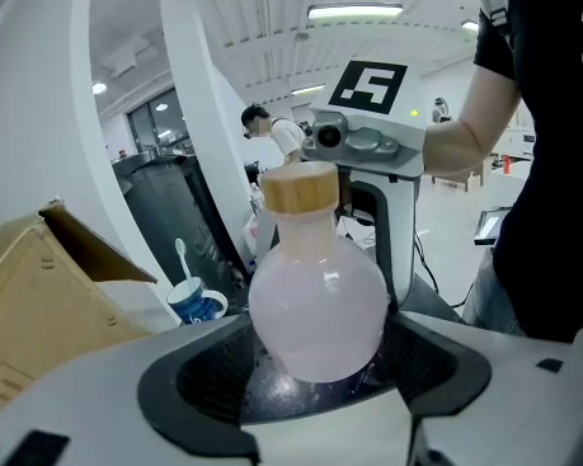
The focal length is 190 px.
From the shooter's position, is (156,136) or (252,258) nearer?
(252,258)

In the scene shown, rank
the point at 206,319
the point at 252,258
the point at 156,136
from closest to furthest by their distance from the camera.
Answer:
the point at 206,319, the point at 252,258, the point at 156,136

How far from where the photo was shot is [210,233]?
4.047 feet

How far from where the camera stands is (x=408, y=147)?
0.122m

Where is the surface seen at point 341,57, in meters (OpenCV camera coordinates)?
(0.963, -3.808, 3.109)

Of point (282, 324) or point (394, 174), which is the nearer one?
point (282, 324)

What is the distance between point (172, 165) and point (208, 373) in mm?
1168

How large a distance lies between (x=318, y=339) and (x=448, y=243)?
206.5 centimetres

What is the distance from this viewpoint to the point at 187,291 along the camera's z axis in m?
0.332

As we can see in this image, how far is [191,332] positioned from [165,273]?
897 millimetres

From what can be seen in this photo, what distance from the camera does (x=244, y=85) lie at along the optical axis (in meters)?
3.625

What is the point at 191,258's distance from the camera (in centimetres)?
89.9

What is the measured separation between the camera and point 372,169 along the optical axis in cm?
12.6

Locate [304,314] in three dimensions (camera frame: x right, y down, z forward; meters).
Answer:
(0.005, 0.038, 0.086)

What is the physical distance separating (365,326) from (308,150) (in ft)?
0.443

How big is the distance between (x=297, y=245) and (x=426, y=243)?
6.746 feet

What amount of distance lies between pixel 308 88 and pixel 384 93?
18.797 feet

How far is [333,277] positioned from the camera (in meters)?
0.087

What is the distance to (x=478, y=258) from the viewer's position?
3.934 feet

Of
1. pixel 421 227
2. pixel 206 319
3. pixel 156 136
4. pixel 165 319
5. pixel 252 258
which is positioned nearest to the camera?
pixel 206 319

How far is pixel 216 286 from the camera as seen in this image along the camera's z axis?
1.057 m

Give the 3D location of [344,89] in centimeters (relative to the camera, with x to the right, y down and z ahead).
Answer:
(3.9, -11.3, 12.3)

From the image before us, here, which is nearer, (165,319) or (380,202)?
(380,202)
